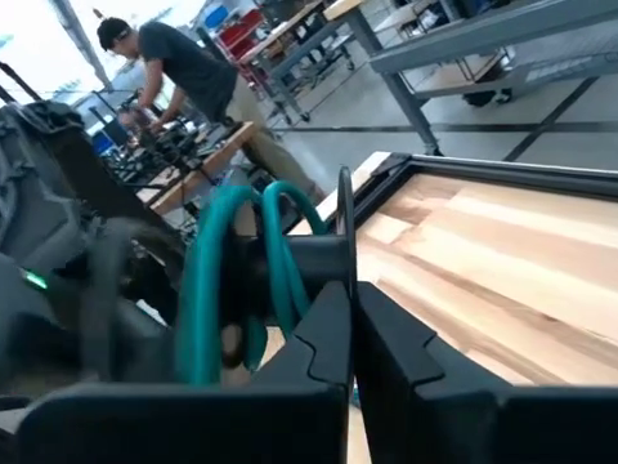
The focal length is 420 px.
Estimate the distance that separates the point at x=428, y=115 and the point at x=93, y=65. [meters] Tell me briefly.
Answer: Somewhere around 3.6 m.
Find the depth of the point at x=334, y=141. [meters] Tell me briefly.
Answer: The depth is 3.8 m.
Which lies at a shorter distance from the camera: the point at x=592, y=59 or the point at x=195, y=197? Tell me briefly.
Answer: The point at x=592, y=59, I think.
Depth comparison between the point at x=428, y=115 and the point at x=455, y=222: which is farther? Tell me briefly.
Answer: The point at x=428, y=115 sits farther back.
Can you estimate how far the point at x=195, y=197 is from the point at x=334, y=141? [meters] Tell me briefly.
Answer: The distance is about 2.0 m.
Determine whether the point at x=474, y=375 or the point at x=93, y=65 is closer to the camera. Tell me briefly.
Answer: The point at x=474, y=375 is closer.
